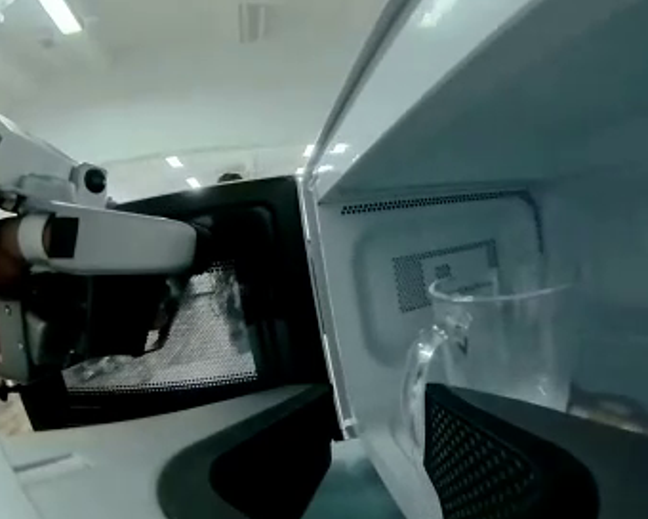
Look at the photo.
Give the depth of the spot at <319, 84> relative to the camera. Tell me briefly. Answer: About 3.09 m.
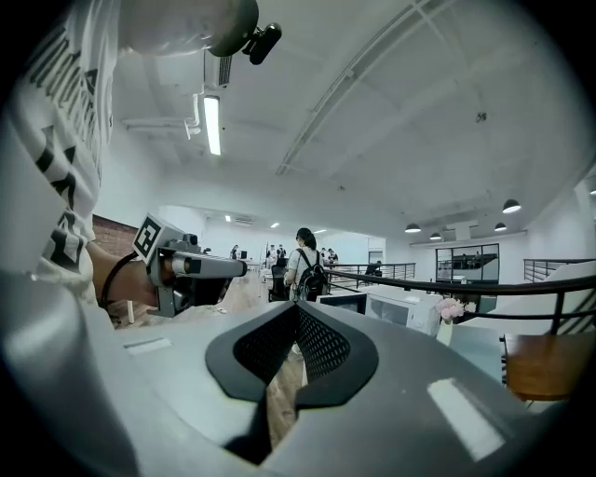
Give the depth of the microwave at pixel <401, 307> relative to the camera. Tell me briefly. Answer: About 0.66 m.
